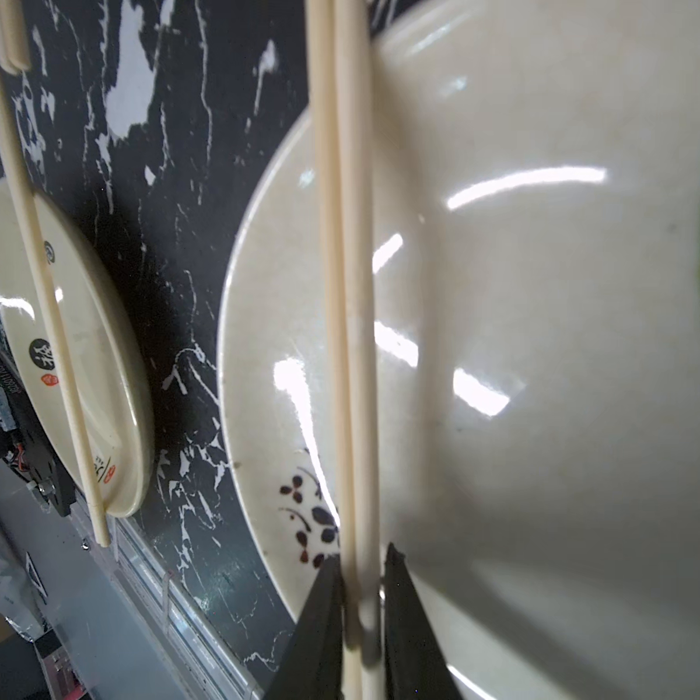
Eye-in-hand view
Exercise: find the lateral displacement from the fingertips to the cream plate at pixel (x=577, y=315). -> Right: 3.3 cm
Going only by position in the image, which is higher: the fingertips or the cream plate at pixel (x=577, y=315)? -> The cream plate at pixel (x=577, y=315)
